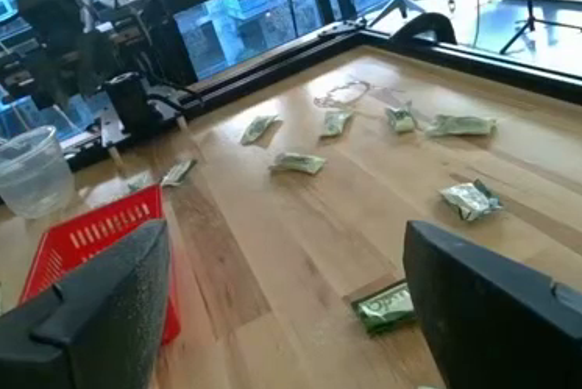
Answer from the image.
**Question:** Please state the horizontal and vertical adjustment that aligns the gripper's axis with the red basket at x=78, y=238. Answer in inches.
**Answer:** 6.3 left and 6.8 down

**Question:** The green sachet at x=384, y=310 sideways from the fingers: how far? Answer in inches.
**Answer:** 2.9 right

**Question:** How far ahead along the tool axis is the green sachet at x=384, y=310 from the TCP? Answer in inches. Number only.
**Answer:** 6.3

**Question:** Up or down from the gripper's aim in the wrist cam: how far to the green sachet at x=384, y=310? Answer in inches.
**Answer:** 5.6 down

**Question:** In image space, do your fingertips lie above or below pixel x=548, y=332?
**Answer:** above

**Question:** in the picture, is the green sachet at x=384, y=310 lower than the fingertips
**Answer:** yes

